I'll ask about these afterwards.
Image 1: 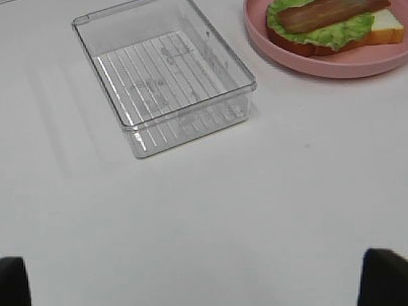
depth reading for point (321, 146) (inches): 18.7
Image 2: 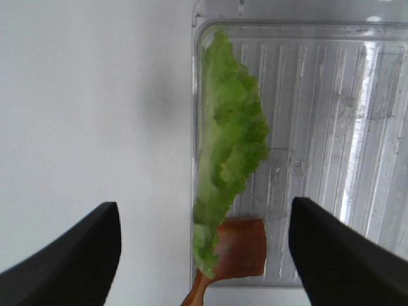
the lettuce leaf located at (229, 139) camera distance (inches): 4.4
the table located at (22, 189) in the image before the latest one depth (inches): 18.0
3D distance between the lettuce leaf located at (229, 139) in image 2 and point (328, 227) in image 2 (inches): 1.7
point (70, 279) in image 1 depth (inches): 15.6
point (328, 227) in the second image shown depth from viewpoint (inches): 3.7
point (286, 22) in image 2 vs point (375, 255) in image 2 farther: point (286, 22) in image 2
